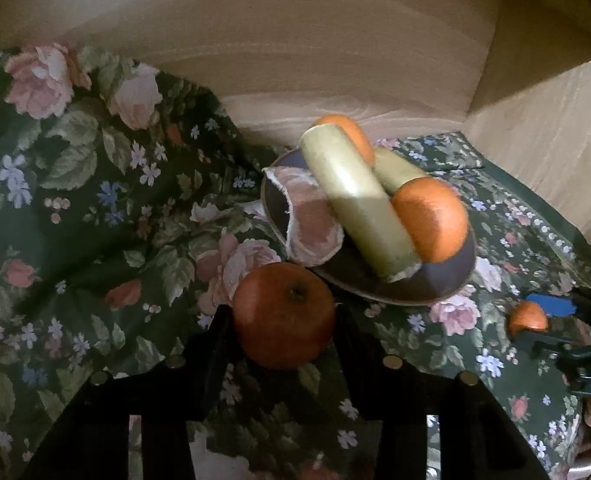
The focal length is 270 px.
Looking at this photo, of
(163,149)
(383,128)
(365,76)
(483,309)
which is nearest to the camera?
(163,149)

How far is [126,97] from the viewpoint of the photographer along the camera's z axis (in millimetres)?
117

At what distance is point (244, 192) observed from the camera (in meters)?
0.241

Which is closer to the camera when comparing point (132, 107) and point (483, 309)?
point (132, 107)

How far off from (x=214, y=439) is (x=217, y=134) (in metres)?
0.216

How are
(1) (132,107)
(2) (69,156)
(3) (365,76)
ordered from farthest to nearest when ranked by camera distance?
(3) (365,76) → (1) (132,107) → (2) (69,156)

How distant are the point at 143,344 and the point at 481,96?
56.0cm

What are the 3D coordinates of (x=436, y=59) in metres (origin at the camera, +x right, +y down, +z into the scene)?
(0.202, -0.255, 0.272)

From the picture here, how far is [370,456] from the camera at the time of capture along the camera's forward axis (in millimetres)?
100

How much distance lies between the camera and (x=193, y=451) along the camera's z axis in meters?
0.090

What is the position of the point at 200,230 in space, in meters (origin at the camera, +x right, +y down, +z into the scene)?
(-0.067, -0.007, 0.181)

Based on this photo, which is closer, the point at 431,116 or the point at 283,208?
the point at 283,208

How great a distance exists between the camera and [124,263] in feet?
0.488

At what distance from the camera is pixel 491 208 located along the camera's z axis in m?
0.281

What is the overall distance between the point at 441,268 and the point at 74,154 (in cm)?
25.3

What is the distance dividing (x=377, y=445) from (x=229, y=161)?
240mm

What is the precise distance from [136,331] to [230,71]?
0.226 metres

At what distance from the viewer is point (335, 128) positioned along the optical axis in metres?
0.163

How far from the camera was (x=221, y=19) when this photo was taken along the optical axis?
0.163 metres

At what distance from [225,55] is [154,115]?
10.1 cm

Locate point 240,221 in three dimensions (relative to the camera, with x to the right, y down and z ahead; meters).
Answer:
(-0.040, -0.013, 0.191)

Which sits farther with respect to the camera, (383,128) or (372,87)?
(383,128)

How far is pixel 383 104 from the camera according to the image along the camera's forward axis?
30.7 cm
